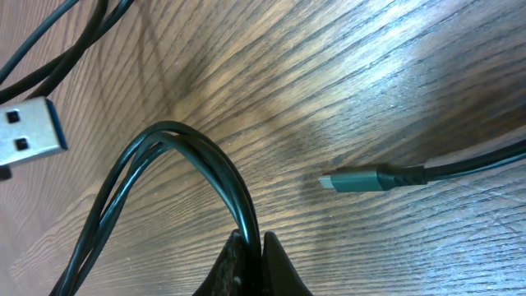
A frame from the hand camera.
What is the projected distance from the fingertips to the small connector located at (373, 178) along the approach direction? About 2.2 cm.
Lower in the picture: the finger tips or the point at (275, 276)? The point at (275, 276).
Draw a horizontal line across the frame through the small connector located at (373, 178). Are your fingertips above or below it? Below.
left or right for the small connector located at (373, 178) Right.
